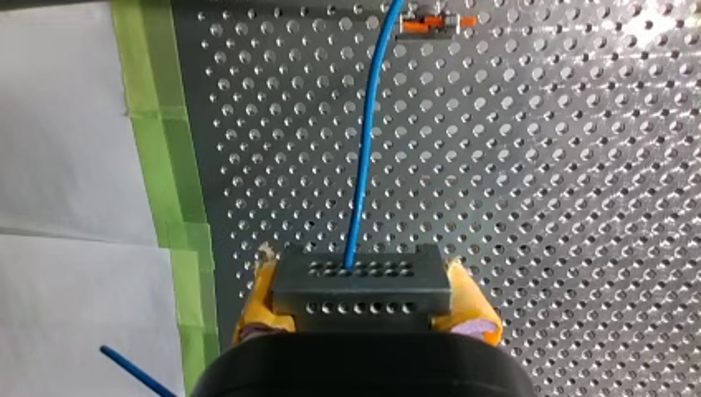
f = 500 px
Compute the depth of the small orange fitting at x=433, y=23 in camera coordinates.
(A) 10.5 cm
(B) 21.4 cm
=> B
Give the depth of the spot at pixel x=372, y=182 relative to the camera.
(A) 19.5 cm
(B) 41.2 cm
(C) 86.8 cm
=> B
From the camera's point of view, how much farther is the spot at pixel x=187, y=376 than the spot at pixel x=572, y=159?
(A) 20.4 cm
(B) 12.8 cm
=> B
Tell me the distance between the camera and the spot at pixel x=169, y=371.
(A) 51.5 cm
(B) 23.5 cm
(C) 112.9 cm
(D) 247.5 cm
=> A
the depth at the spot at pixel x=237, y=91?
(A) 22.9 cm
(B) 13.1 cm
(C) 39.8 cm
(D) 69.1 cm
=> C
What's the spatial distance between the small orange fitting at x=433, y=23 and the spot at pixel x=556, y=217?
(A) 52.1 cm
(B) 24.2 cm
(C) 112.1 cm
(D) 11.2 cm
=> B
